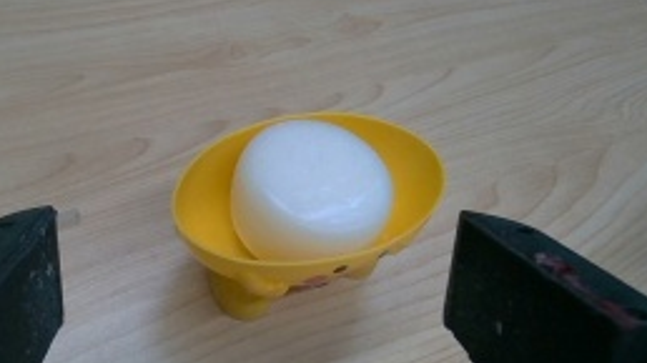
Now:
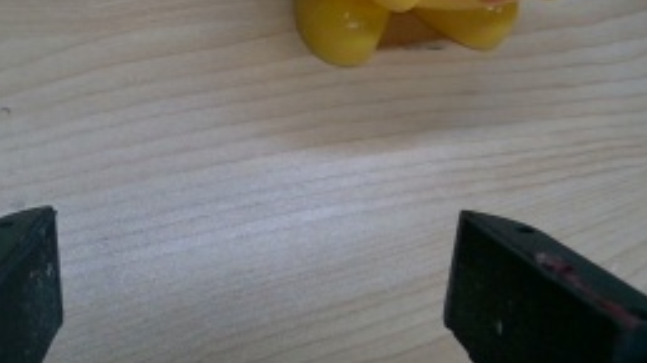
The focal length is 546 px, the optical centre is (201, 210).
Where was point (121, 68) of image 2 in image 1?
[77, 360]
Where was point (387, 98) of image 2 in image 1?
[284, 342]
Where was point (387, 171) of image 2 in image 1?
out of view
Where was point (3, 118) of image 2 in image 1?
out of view
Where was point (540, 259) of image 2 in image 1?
on the gripper
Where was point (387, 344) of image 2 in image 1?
out of view
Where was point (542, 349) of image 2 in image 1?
on the gripper
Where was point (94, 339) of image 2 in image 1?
out of view
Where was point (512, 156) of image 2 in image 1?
out of view
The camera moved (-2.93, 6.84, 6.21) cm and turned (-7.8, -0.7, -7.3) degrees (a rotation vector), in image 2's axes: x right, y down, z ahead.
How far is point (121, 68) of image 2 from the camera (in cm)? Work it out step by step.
Match in image 1: (77, 360)
Lens distortion: small
With the camera's turn undone = (77, 360) rotated by (7.8, 0.7, 7.3) degrees = (74, 266)
Shift in y = 266 - 68 = 198 px
Pixels from centre = 266 - 210 = 56 px
Depth = (focal length * move down - pixels from centre * move ahead) / shift = (546 * 6.84 - 56 * 6.21) / 198 = (3734.64 - 347.76) / 198 = 3386.88 / 198 = 17.1 cm
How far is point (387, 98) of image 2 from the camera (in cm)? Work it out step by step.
Match in image 1: (284, 342)
Lens distortion: small
With the camera's turn undone = (284, 342) rotated by (7.8, 0.7, 7.3) degrees = (276, 275)
Shift in y = 275 - 98 = 177 px
Pixels from centre = 275 - 210 = 65 px
Depth = (focal length * move down - pixels from centre * move ahead) / shift = (546 * 6.84 - 65 * 6.21) / 177 = (3734.64 - 403.65) / 177 = 3330.99 / 177 = 18.8 cm
